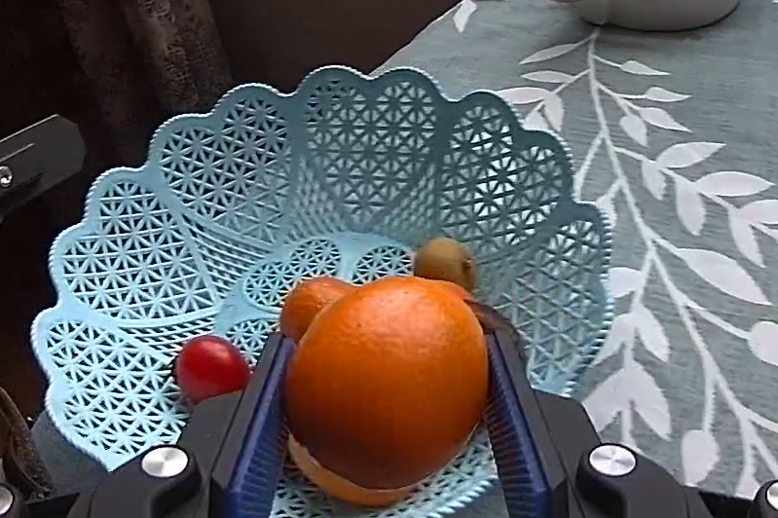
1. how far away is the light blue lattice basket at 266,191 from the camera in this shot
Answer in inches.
Close to 11.4 inches.
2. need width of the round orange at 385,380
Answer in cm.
The round orange at 385,380: about 3.4 centimeters.
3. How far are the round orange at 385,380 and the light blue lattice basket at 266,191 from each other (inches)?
Around 8.1 inches, point to point.
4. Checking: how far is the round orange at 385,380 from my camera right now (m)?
Approximately 0.097 meters.
